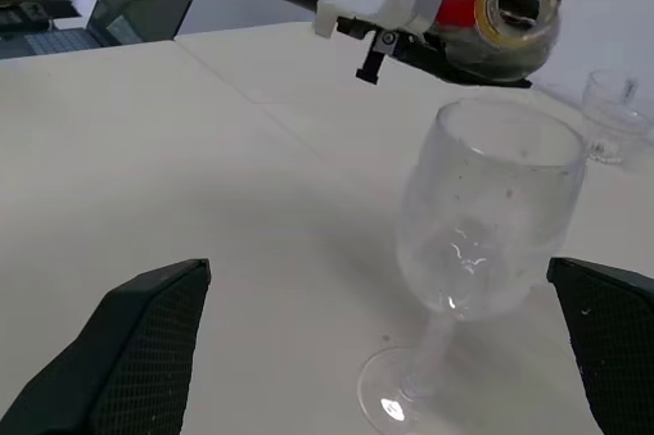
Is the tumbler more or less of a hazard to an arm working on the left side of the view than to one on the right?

less

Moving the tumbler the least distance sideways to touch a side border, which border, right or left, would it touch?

right

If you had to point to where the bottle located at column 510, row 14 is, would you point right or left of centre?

right

